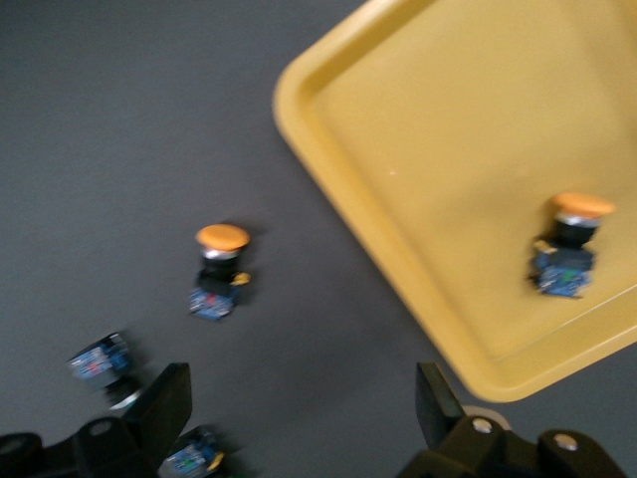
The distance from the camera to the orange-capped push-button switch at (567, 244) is 299 mm.
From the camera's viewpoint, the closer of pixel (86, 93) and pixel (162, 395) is pixel (162, 395).
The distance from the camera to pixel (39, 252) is 355 mm.
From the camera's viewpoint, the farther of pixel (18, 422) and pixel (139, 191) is pixel (18, 422).
